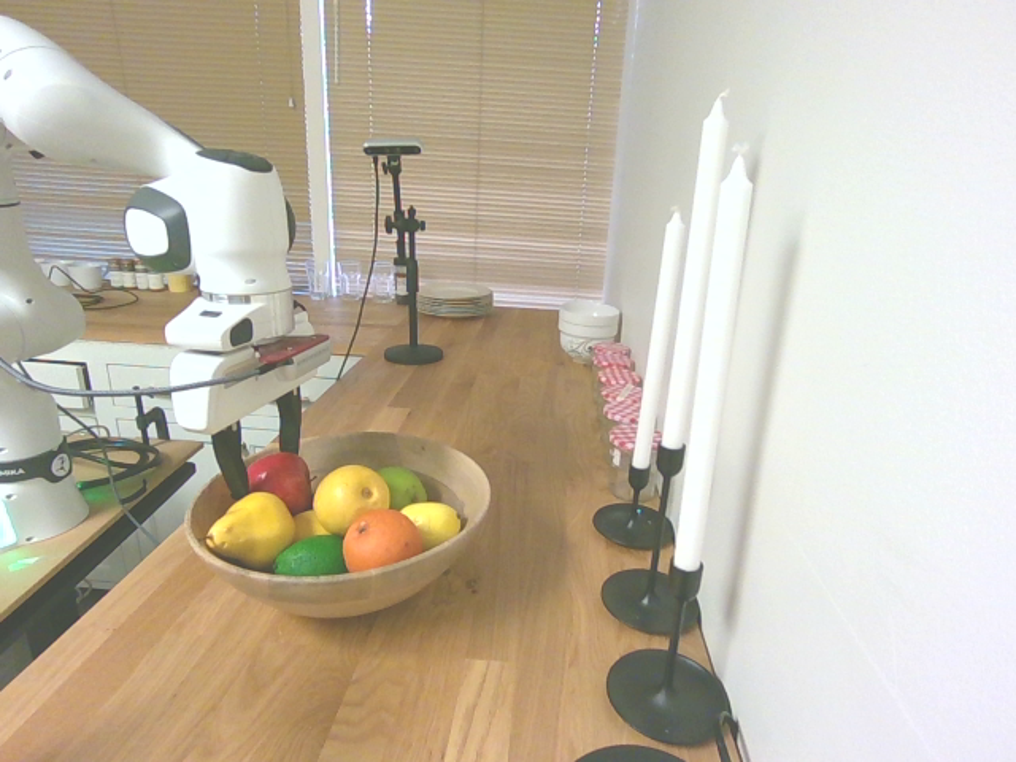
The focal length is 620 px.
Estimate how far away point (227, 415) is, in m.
0.604
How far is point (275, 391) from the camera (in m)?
0.673
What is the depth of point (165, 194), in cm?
59.5
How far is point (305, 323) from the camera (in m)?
0.713
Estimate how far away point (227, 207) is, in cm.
56.9
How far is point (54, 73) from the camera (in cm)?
66.7
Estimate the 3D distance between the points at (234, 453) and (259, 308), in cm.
15.2
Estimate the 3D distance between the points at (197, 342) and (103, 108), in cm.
34.0
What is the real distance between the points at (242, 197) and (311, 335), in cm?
19.6
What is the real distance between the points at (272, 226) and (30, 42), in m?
0.377
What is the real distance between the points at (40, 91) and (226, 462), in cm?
44.5
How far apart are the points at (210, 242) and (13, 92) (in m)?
0.318
